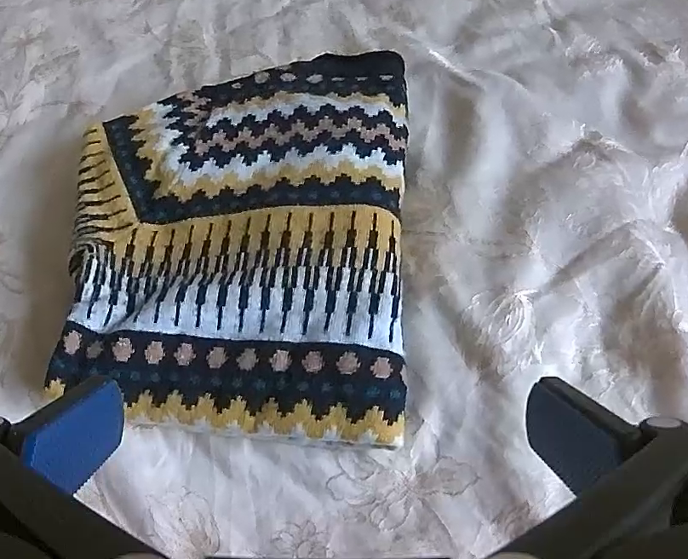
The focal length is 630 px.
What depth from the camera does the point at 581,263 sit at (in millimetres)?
378

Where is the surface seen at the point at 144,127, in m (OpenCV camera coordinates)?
(-0.142, -0.107, 0.427)

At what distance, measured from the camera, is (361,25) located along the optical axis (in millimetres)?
531

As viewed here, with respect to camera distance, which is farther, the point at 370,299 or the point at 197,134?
the point at 197,134

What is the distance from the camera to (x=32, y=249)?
412 millimetres

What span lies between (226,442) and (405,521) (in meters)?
0.109

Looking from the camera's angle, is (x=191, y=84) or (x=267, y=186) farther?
(x=191, y=84)

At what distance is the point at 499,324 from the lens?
0.360 metres

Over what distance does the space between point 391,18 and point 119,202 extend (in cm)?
30.0

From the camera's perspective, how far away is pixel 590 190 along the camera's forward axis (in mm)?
403

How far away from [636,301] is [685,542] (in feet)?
1.094

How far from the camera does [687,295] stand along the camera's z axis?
1.169ft

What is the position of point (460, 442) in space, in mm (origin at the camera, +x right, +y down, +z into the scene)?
(64, 90, 339)

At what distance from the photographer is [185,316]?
0.341 m

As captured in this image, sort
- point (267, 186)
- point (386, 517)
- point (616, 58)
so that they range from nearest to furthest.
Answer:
point (386, 517), point (267, 186), point (616, 58)

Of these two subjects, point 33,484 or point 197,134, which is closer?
point 33,484

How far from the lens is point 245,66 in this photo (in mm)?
512

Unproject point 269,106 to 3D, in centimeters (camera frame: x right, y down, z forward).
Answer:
(-5.1, -11.7, 42.0)

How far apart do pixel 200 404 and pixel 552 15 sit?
0.442m

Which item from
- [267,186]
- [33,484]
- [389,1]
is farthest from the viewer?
[389,1]

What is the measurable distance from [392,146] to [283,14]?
0.770 feet

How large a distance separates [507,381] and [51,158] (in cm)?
38.0

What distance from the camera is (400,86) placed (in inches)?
17.28
